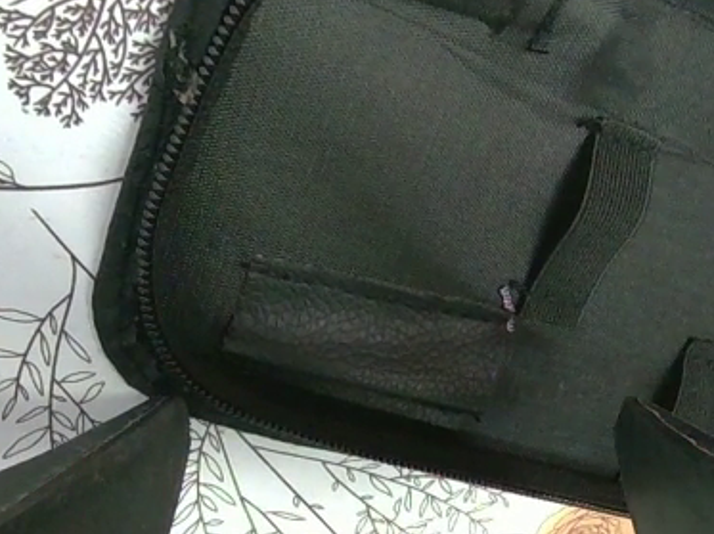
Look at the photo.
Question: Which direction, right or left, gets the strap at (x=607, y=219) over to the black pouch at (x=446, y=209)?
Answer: Left.

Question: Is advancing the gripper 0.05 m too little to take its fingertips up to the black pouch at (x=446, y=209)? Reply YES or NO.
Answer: NO.

